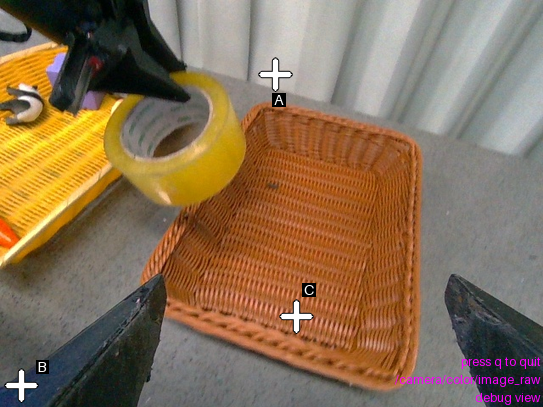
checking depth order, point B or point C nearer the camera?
point B
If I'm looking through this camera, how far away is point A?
~656 millimetres
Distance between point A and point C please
~487 millimetres
